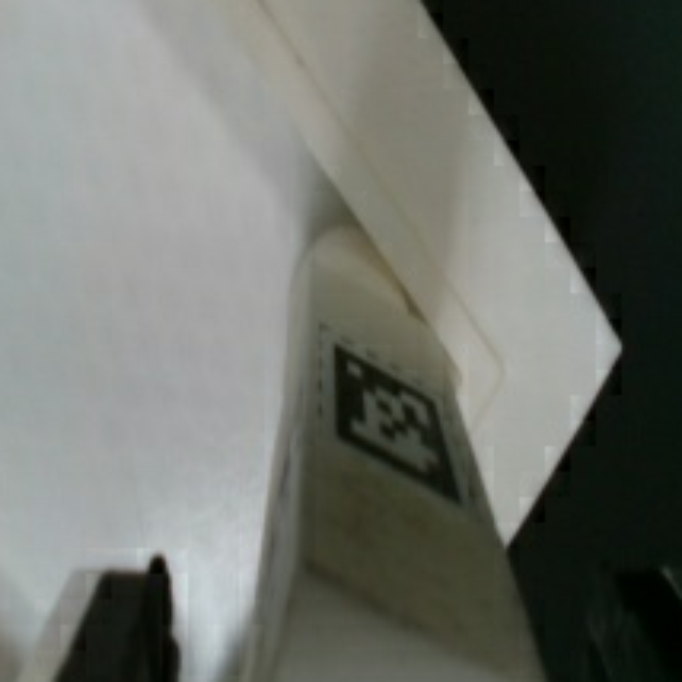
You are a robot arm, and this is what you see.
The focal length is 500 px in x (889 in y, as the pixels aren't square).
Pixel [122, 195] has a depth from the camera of 134 millimetres.
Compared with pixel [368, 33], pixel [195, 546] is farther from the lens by 54 millimetres.
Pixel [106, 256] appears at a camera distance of 137 millimetres.
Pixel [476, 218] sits 113 millimetres from the camera.
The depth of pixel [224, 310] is 142 millimetres.
